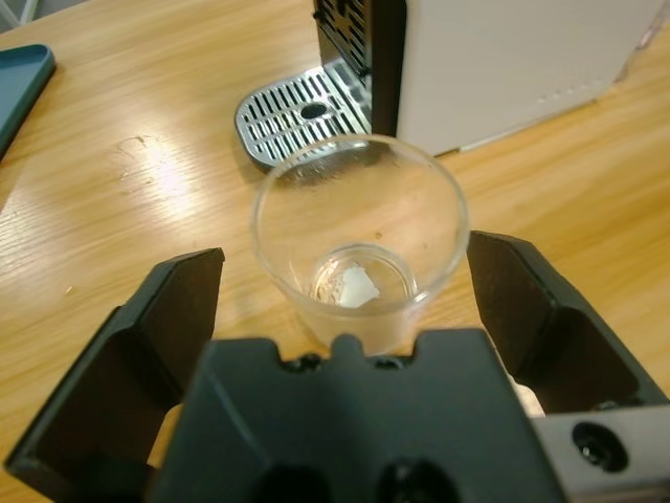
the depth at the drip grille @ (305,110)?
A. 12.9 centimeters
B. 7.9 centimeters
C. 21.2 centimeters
C
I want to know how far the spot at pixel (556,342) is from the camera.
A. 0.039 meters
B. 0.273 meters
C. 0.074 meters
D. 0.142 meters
C
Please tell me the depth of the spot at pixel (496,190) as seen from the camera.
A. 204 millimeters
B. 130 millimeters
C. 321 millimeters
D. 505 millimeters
A
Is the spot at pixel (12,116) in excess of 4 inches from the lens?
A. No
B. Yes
B
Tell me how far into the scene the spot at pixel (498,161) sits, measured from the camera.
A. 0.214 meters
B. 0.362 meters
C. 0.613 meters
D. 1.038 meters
A
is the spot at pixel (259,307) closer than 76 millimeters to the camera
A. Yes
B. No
B
